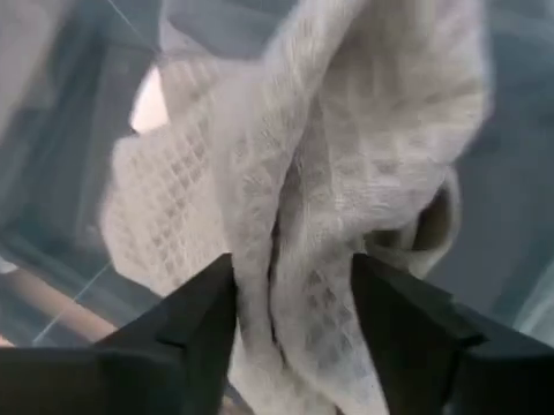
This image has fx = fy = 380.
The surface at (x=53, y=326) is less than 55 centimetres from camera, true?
yep
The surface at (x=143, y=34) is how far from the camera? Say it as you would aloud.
twenty-four centimetres
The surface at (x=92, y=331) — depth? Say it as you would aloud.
twenty-seven centimetres
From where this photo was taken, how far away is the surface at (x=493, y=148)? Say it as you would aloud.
twenty-five centimetres
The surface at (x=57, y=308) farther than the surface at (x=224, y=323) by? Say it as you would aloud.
nineteen centimetres
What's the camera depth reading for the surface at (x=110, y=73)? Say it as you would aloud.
twenty-four centimetres
